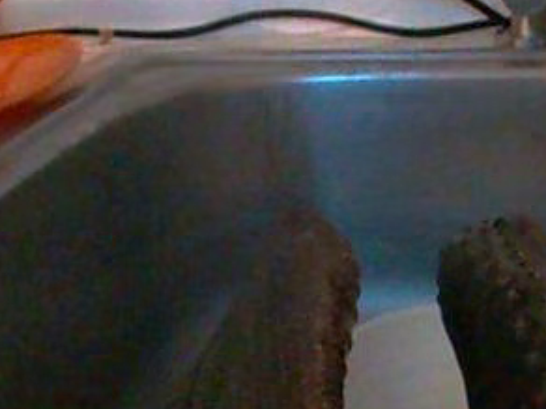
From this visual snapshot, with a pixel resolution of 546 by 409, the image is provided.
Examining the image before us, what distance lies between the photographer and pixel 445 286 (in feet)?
0.316

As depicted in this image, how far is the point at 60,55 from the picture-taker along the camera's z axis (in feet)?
1.422

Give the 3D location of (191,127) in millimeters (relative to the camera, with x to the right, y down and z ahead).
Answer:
(-47, -45, 444)

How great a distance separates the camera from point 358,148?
46.2 centimetres

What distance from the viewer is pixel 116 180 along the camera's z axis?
398 millimetres

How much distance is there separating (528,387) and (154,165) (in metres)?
0.366

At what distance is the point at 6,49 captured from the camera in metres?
0.425

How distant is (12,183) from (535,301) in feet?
0.955

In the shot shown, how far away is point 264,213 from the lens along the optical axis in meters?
0.470

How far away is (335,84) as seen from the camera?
455 mm

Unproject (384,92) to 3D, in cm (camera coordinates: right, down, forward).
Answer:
(6.8, -6.9, 45.0)

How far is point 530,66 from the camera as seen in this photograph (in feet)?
1.420

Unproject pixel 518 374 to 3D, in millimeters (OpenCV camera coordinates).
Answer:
(24, 17, 72)

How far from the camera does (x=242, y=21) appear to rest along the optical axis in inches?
21.44

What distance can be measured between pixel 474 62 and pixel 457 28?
2.61 inches

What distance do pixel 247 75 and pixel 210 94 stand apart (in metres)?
0.027
